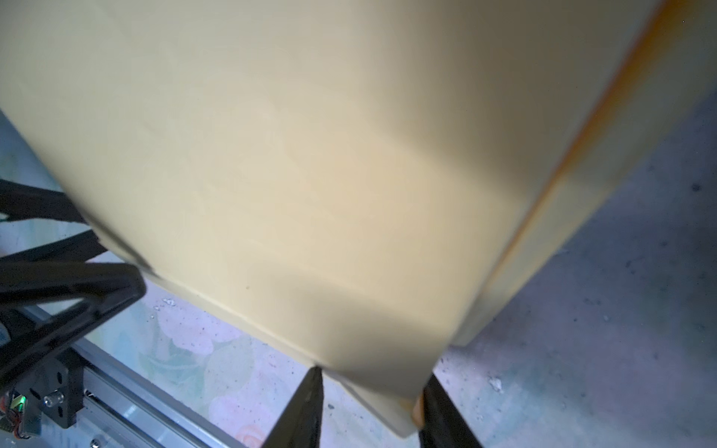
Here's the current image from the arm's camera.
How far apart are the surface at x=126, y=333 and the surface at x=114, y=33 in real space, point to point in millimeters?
Around 229 millimetres

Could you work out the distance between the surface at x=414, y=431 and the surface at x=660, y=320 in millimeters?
Around 101 millimetres

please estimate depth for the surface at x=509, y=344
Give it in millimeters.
Around 113 millimetres

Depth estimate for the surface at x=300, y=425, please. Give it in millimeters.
Around 66 millimetres

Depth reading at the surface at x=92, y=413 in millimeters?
Around 223 millimetres

